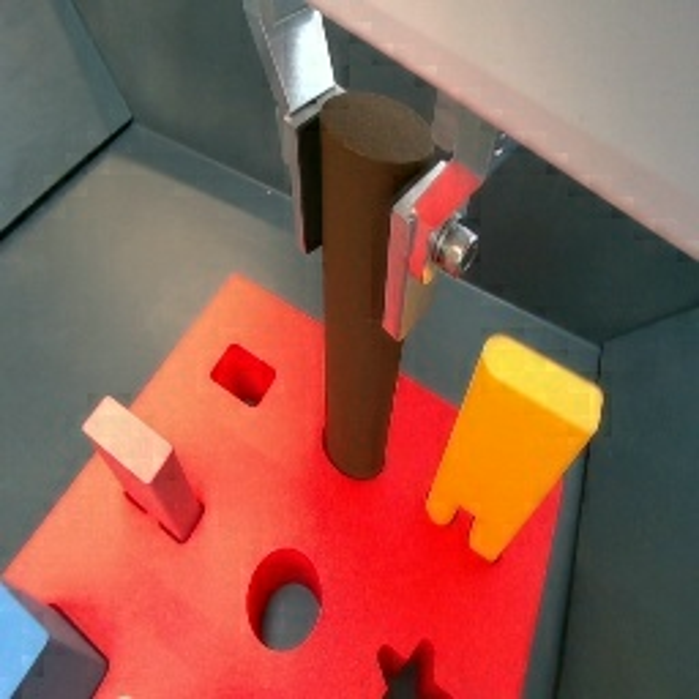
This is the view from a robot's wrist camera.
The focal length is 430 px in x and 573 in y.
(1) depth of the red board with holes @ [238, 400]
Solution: ~11.7 inches
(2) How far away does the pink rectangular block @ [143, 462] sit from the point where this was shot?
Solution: ~7.0 inches
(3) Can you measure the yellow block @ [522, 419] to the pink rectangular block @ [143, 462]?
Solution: ~5.9 inches
